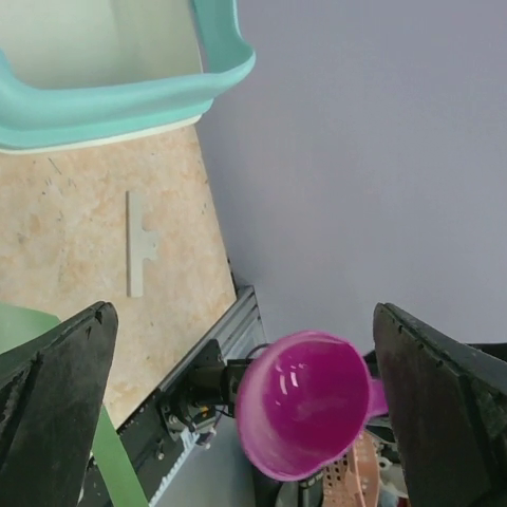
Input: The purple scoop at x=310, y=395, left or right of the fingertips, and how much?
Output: right by 33 mm
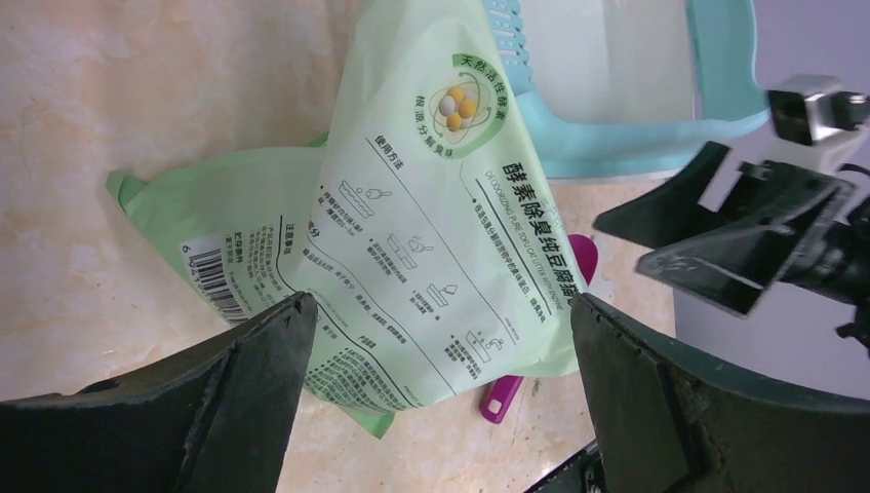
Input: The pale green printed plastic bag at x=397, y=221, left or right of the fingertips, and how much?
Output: left by 23 mm
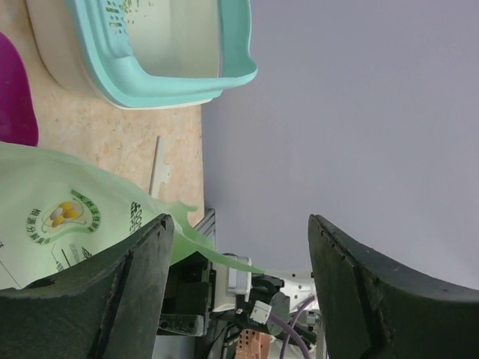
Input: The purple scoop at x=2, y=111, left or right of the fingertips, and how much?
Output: left by 249 mm
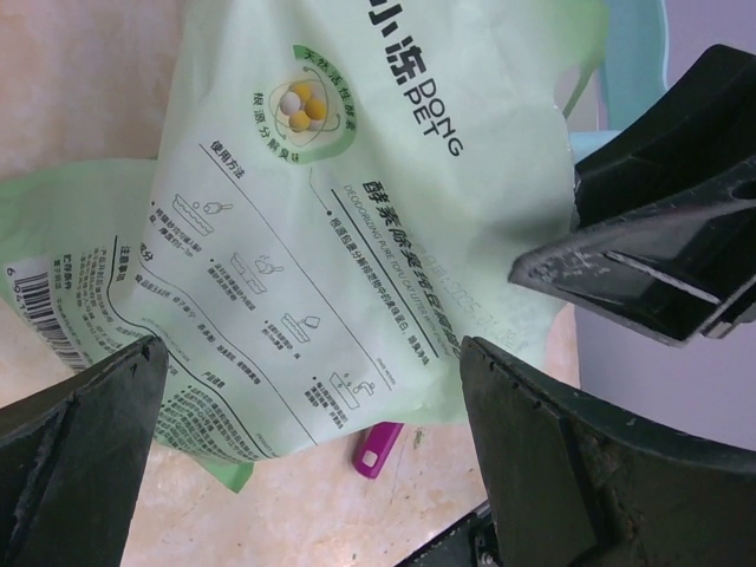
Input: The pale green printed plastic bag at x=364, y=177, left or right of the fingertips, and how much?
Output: right by 22 mm
